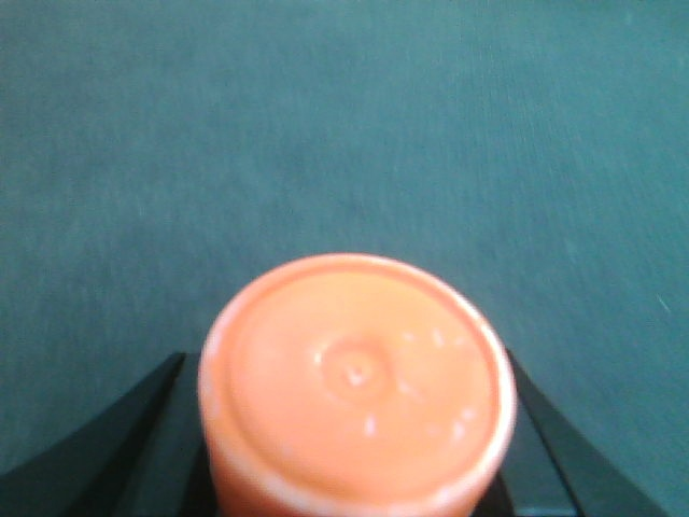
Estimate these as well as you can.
Distance from camera: which is greater, the spot at pixel (494, 121) or the spot at pixel (263, 235)? Reply in plain English.
Checking the spot at pixel (494, 121) against the spot at pixel (263, 235), the farther from the camera turns out to be the spot at pixel (494, 121).
Can you tell how far the spot at pixel (184, 388) is from the camera (inches)? Reply in plain English.
The distance from the camera to the spot at pixel (184, 388) comes out to 3.6in.
Straight-line distance, the spot at pixel (494, 121) to the spot at pixel (263, 235) (inches)? Reply in plain English.
The distance from the spot at pixel (494, 121) to the spot at pixel (263, 235) is 5.8in.
